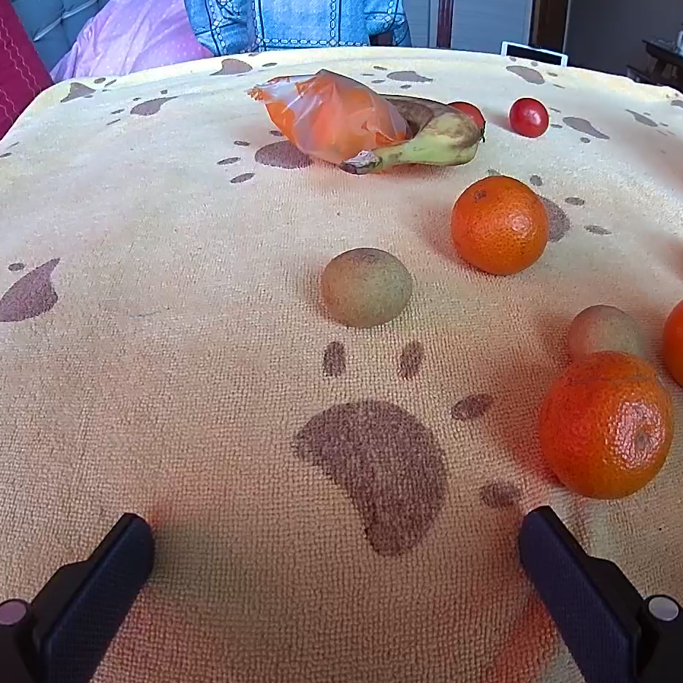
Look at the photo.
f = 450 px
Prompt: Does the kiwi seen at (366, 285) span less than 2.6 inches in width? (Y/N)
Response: Y

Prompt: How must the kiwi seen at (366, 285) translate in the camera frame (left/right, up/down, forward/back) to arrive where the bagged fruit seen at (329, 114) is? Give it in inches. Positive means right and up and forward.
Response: -0.5, 3.9, 1.9

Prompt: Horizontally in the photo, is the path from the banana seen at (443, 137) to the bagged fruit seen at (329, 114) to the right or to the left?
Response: left

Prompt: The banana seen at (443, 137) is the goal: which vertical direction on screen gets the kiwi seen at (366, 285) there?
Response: up

